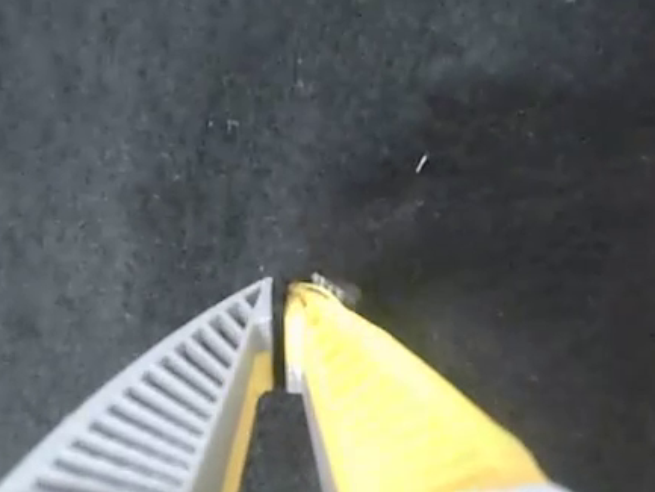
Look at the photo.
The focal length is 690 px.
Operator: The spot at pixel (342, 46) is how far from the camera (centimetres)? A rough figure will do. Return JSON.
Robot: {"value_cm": 13}
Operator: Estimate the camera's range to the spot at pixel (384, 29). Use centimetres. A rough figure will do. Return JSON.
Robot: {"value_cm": 13}
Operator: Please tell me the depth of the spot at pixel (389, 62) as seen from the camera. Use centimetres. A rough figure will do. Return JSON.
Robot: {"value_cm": 13}
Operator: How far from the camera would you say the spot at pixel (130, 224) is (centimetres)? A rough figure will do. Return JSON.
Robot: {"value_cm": 14}
